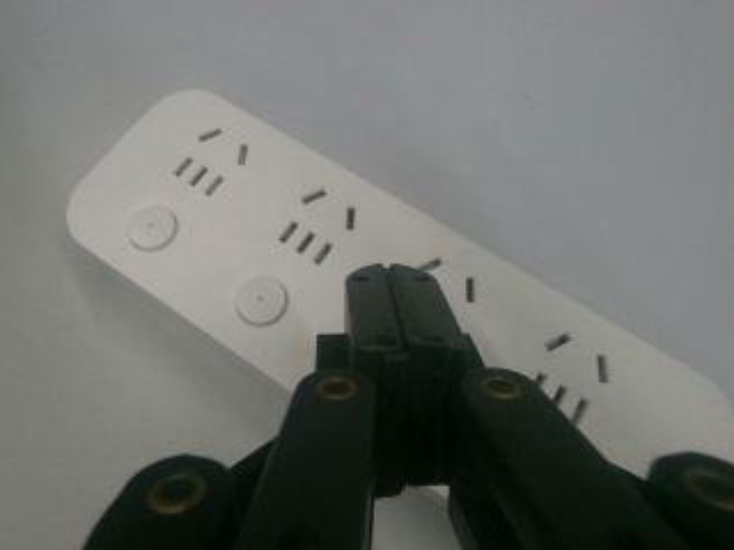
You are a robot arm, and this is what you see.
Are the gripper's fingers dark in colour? Yes, the gripper's fingers are black or very dark.
Pick the farther one: the spot at column 145, row 461 or the spot at column 643, row 152. the spot at column 643, row 152
When you look at this photo, can you tell me which of the two, the spot at column 377, row 356 or the strip at column 214, row 216, is positioned farther away from the camera that took it? the strip at column 214, row 216
In this image, which is closer: the spot at column 409, row 145 or the spot at column 498, row 303? the spot at column 498, row 303
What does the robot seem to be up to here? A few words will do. Reaching toward a power strip
So is the spot at column 620, row 360 further from the camera than 7.5 centimeters, would you say? Write 1 for yes and 0 for no. 1
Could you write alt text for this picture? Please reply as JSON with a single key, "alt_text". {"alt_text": "A dark robotic gripper with closed jaws over a white power strip with several sockets and round buttons, on a plain pale surface."}
